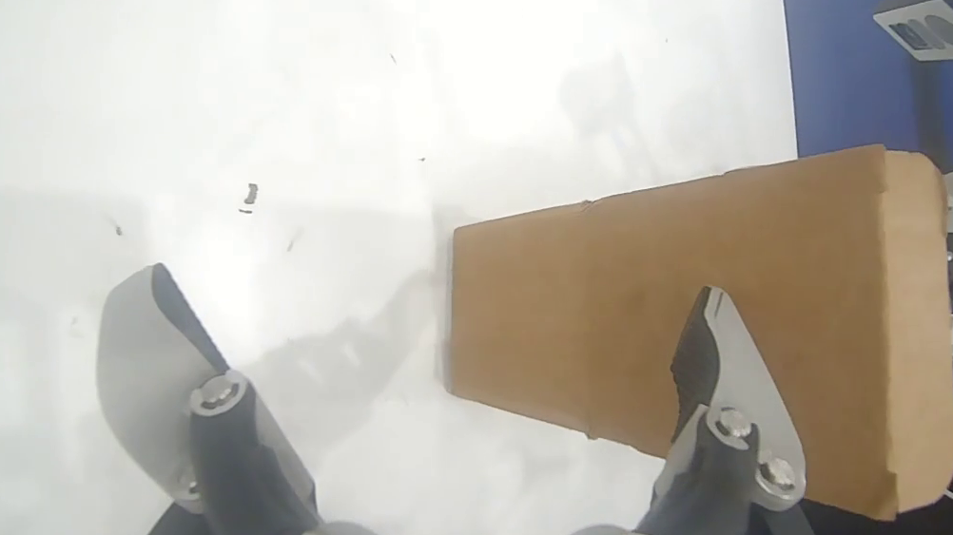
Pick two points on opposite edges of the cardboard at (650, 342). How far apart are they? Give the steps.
True size ≈ 16.6 cm
Endpoints: (450, 352), (950, 329)
Size in pixels = √((950 − 450)² + (352 − 329)²) = 501 px
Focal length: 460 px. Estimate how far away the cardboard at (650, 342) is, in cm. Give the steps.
Depth = focal length × true size / size in pixels = 460 × 16.6 / 501 = 15.2 cm
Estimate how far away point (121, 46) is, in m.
0.149
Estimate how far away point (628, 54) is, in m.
0.308
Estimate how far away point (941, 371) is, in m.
0.101
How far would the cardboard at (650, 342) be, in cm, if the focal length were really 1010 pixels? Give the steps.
Depth = focal length × true size / size in pixels = 1010 × 16.6 / 501 = 33.5 cm
